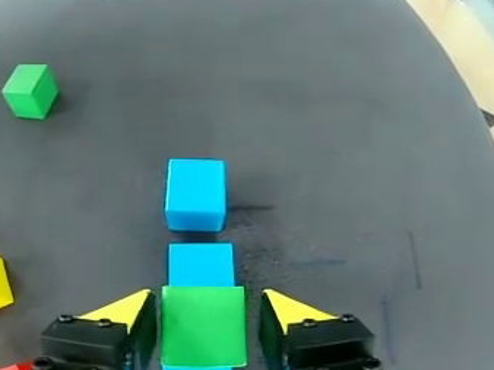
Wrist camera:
Find the distance between the green cube at pixel (200, 318) and the camera. Use centimetres. No need to be exact. Return JSON.
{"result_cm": 10}

How wide should I open the fingers to get around the end blue cube at pixel (195, 206)? Use centimetres. No need to be exact. Return JSON.
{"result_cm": 3}

Let me know the depth of the end blue cube at pixel (195, 206). Use centimetres. No need to be exact. Return JSON.
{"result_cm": 15}

